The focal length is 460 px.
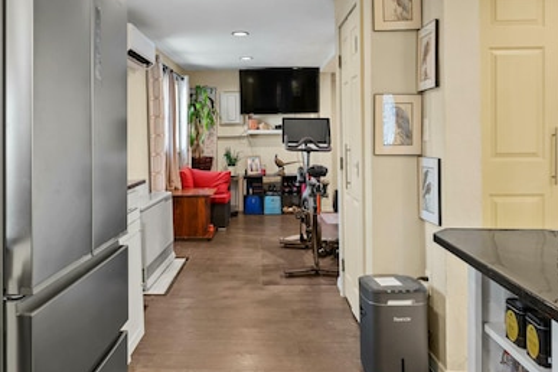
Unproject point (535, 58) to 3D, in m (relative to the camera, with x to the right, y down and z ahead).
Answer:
(1.44, -0.73, 2.64)

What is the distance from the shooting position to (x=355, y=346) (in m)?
2.94

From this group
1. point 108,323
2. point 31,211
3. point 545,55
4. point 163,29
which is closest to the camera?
point 31,211

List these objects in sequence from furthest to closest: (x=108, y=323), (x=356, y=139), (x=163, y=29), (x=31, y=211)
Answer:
(x=163, y=29)
(x=356, y=139)
(x=108, y=323)
(x=31, y=211)

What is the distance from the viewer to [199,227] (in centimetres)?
588

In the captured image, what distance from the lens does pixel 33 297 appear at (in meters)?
1.13

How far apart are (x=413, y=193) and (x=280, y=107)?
5121 mm

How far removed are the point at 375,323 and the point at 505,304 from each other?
3.78 feet

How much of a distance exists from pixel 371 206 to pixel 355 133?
2.28 feet

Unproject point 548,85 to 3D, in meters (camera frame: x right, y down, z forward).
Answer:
(1.51, -0.58, 2.66)

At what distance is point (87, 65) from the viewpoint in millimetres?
1362

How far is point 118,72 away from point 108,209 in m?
0.52

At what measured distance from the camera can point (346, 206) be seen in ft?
12.1

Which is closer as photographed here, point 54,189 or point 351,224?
point 54,189

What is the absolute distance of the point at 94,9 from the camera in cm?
139

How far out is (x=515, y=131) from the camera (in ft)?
8.76

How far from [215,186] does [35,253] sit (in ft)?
18.5

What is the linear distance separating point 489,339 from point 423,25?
180cm

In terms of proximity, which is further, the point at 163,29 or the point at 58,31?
the point at 163,29

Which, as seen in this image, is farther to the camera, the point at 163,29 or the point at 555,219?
the point at 163,29

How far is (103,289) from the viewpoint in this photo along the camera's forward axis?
4.91 ft

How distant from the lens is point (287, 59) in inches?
268

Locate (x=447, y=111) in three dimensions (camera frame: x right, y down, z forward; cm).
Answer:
(84, -38, 233)
